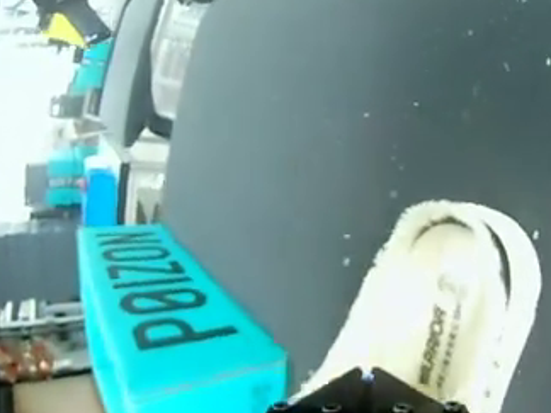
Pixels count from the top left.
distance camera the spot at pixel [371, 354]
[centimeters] 16 centimeters
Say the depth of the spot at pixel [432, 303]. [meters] 0.16 meters
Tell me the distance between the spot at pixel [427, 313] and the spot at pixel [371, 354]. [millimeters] 37 millimeters
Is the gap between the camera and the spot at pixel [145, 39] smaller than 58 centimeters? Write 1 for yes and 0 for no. 0
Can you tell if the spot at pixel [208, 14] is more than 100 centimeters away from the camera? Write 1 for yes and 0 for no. 0
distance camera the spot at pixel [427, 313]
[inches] 7 inches
